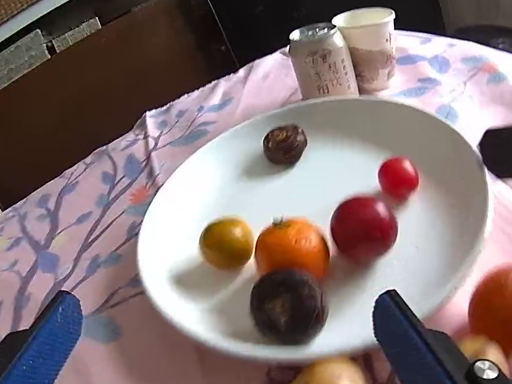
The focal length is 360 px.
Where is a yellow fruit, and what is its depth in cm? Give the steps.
Pixel: (225, 242)
Endpoints: (226, 217), (226, 270)
Apparent span = 270 - 217 = 53 px
Actual span: about 3.5 cm
Distance from the camera = focal length * actual span / apparent span = 360 * 3.5 / 53 = 23.8 cm
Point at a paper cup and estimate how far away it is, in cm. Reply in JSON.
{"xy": [368, 47], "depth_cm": 33.9}
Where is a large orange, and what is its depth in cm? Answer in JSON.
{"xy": [508, 307], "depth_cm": 12.0}
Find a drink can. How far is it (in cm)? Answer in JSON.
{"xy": [321, 61], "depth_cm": 33.3}
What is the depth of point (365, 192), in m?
0.258
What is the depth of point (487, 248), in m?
0.182
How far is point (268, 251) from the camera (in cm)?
20.0
